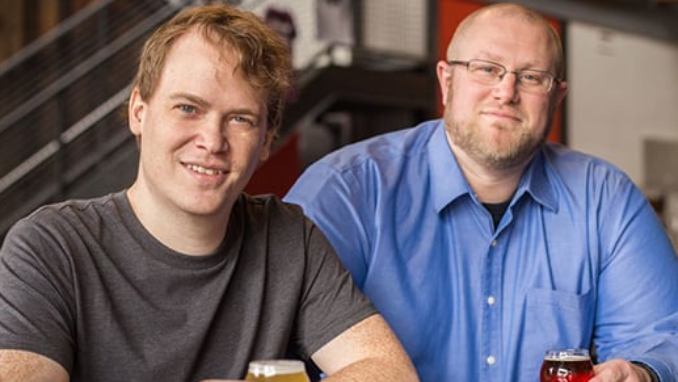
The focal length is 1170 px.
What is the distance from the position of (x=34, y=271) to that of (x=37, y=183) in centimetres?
620

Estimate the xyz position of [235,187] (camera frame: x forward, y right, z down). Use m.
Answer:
(1.84, -0.16, -0.01)

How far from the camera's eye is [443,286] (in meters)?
2.39

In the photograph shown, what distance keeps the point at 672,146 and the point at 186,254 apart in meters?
11.4

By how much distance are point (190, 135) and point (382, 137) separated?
2.66ft

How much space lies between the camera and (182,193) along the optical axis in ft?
5.95

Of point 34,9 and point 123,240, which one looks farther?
point 34,9

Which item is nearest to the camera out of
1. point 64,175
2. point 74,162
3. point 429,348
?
point 429,348

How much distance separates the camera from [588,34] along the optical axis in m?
11.5

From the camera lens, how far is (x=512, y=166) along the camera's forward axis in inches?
94.8

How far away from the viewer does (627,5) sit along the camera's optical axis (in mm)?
11378

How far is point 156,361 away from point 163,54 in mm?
480

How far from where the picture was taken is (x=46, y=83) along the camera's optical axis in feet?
26.6

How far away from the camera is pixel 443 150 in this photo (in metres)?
2.47

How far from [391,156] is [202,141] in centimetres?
75

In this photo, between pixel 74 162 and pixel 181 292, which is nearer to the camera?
pixel 181 292

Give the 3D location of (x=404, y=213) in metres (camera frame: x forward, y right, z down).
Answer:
(2.41, 0.14, 0.05)

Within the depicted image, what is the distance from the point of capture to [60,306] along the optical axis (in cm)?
175

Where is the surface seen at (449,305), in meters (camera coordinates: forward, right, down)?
(2.38, 0.23, 0.23)

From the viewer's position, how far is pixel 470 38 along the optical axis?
2396 mm

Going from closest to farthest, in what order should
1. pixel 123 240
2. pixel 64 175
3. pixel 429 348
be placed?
pixel 123 240 < pixel 429 348 < pixel 64 175

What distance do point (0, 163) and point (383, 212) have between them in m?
5.92

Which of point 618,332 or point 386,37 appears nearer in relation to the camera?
point 618,332
